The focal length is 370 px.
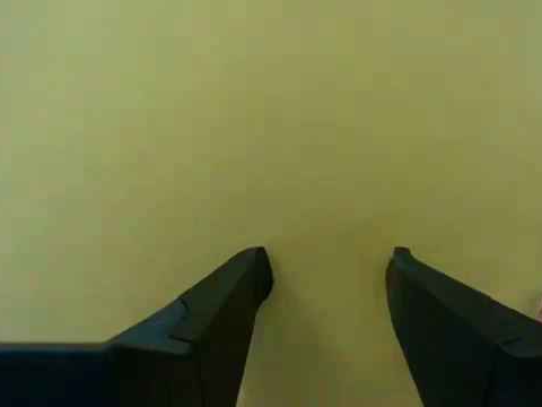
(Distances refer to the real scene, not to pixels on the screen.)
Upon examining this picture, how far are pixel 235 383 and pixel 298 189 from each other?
58 millimetres

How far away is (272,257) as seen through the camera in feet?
0.375

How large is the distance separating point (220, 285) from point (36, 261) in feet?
0.235

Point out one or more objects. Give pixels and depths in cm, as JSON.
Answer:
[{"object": "yellow sheet", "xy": [329, 215], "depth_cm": 11.4}]

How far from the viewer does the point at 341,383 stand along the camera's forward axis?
0.111 meters

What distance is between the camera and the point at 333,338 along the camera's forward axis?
0.112 meters

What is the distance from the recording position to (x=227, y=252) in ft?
0.377

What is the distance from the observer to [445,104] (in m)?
0.112

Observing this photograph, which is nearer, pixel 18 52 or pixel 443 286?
pixel 443 286

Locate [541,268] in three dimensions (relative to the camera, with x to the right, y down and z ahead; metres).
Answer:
(0.083, 0.020, 0.107)

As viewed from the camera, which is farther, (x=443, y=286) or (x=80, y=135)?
(x=80, y=135)

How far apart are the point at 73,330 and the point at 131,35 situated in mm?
94

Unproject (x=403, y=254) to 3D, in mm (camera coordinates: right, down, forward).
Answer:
(37, 14, 101)

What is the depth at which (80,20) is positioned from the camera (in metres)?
0.116

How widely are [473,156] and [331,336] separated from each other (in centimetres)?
7.2

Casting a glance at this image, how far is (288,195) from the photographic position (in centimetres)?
11.5

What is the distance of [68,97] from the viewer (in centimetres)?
11.7

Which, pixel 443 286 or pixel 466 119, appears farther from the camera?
pixel 466 119
